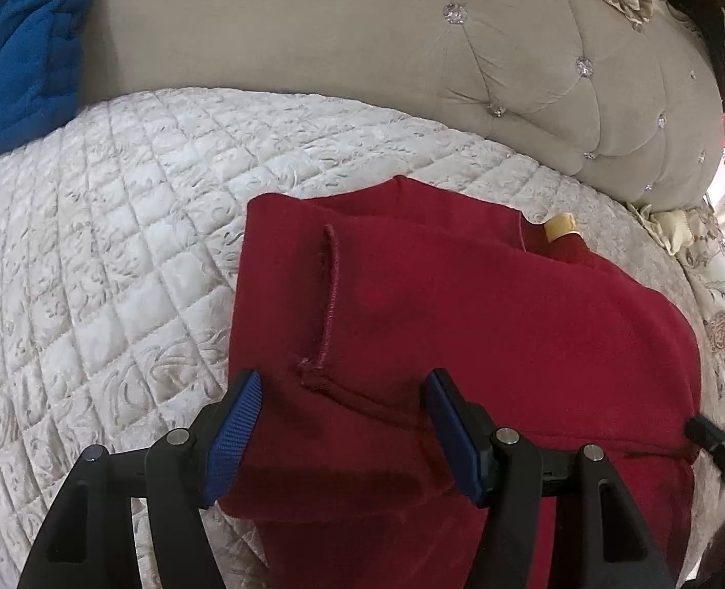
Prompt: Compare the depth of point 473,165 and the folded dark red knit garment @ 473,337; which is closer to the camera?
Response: Going with the folded dark red knit garment @ 473,337.

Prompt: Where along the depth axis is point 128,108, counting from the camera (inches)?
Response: Roughly 9.1 in from the viewpoint.

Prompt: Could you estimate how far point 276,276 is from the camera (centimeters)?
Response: Estimated at 12.5 cm.

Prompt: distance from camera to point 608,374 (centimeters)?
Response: Roughly 12.9 cm from the viewpoint.

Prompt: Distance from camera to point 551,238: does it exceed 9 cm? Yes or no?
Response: Yes

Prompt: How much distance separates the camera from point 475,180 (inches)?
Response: That's 9.7 in.

